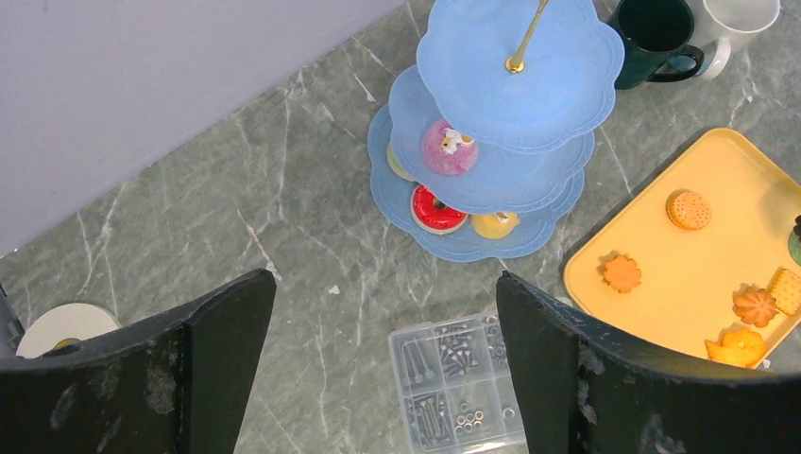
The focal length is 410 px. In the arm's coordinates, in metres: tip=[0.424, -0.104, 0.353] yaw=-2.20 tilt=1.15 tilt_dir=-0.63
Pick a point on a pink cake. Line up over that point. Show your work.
Pink cake: at (449, 147)
Spot straight below the gripper: (398, 320)
Error right in the image ≈ 0.048 m
Error up in the image ≈ 0.147 m
Image right, in the arm's axes = (cos(yaw), sin(yaw)) = (cos(-2.20), sin(-2.20)) = (-0.589, -0.808)
Image up, in the arm's axes = (-sin(yaw), cos(yaw)) = (0.808, -0.589)
Move = error right × image right + error up × image up = 0.048 × (-0.589, -0.808) + 0.147 × (0.808, -0.589) = (0.091, -0.125) m
Goal = tip + move = (0.424, -0.104) + (0.091, -0.125) = (0.515, -0.229) m
Length of the move = √(0.091² + (-0.125)²) = 0.155 m
Lined up before the move (within 0.02 m)? 0.155 ≥ 0.02, so no
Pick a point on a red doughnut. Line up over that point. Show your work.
Red doughnut: at (437, 218)
Spot straight below the gripper: (398, 320)
Error right in the image ≈ 0.045 m
Error up in the image ≈ 0.113 m
Image right, in the arm's axes = (cos(yaw), sin(yaw)) = (cos(-2.20), sin(-2.20)) = (-0.589, -0.808)
Image up, in the arm's axes = (-sin(yaw), cos(yaw)) = (0.808, -0.589)
Move = error right × image right + error up × image up = 0.045 × (-0.589, -0.808) + 0.113 × (0.808, -0.589) = (0.065, -0.103) m
Goal = tip + move = (0.424, -0.104) + (0.065, -0.103) = (0.489, -0.207) m
Length of the move = √(0.065² + (-0.103)²) = 0.122 m
Lined up before the move (within 0.02 m)? 0.122 ≥ 0.02, so no
